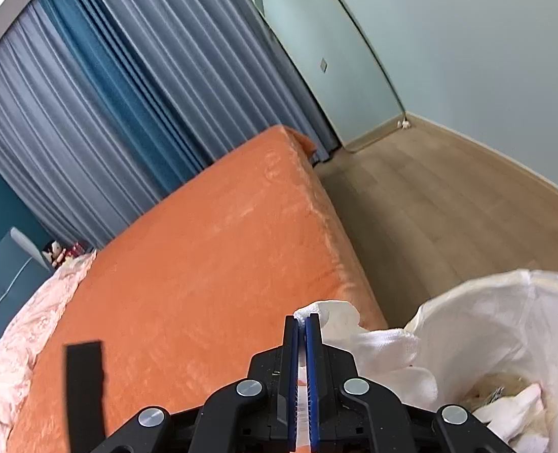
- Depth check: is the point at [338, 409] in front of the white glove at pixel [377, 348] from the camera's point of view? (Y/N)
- Y
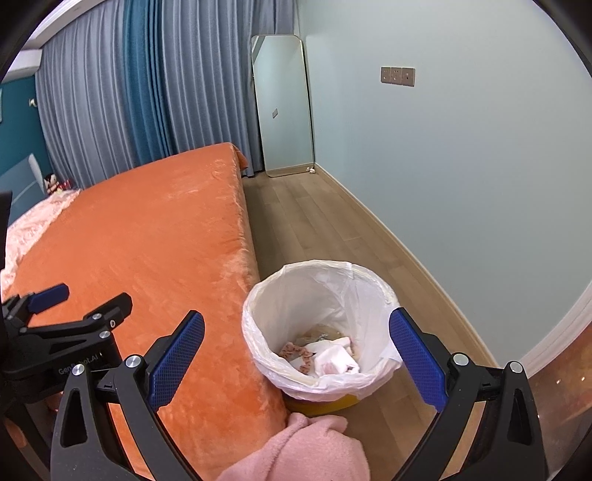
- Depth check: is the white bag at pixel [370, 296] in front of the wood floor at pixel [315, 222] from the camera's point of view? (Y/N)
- Y
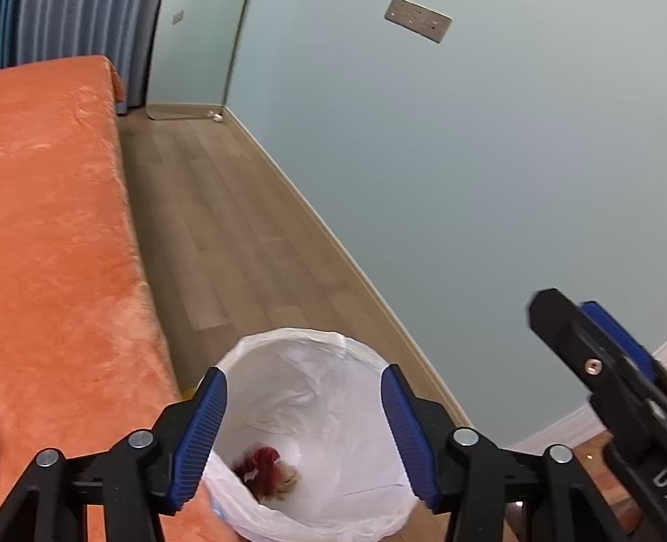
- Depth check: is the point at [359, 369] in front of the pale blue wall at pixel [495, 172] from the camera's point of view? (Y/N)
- Y
